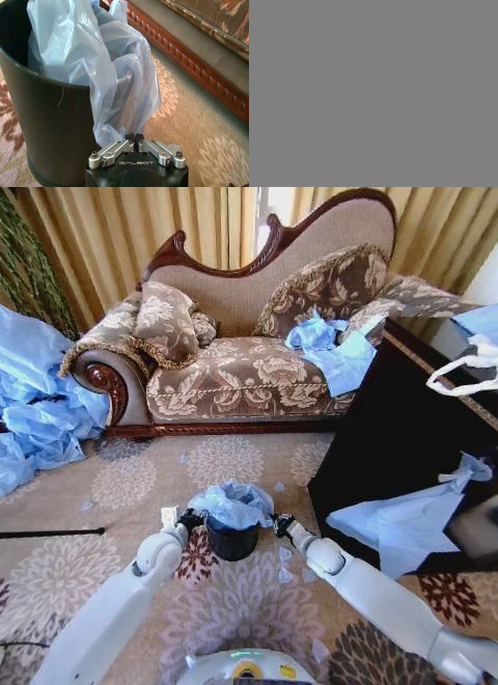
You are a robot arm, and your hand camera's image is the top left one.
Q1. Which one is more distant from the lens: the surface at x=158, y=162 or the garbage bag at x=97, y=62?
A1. I think the garbage bag at x=97, y=62.

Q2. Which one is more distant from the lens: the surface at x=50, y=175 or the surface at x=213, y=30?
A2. I think the surface at x=213, y=30.

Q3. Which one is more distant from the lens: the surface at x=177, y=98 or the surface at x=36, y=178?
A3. I think the surface at x=177, y=98.

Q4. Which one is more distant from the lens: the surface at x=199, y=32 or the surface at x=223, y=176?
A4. I think the surface at x=199, y=32.

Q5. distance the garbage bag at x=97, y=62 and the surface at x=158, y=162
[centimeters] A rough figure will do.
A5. ~11 centimetres

